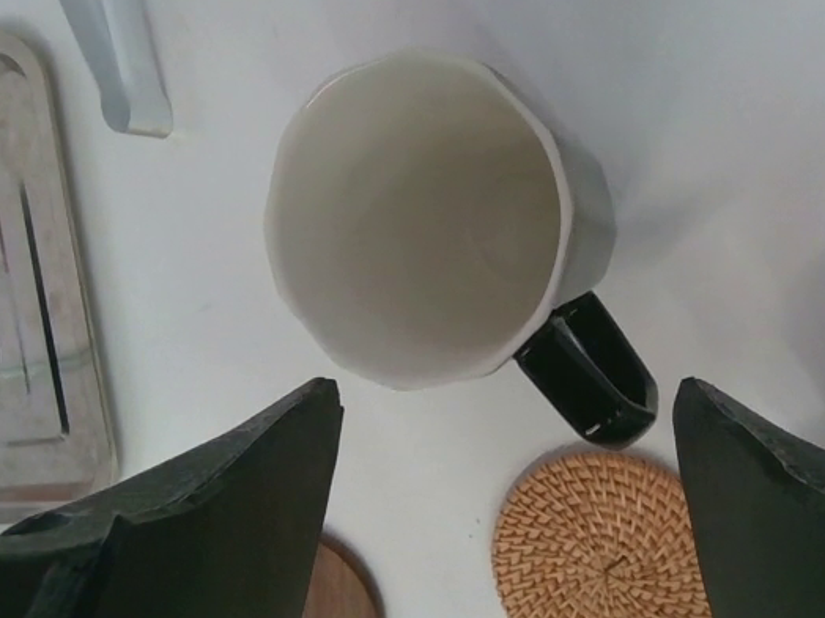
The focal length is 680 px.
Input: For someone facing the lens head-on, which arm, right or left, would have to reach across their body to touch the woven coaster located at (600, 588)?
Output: Right
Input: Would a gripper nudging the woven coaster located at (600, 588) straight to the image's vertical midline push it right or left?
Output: Left
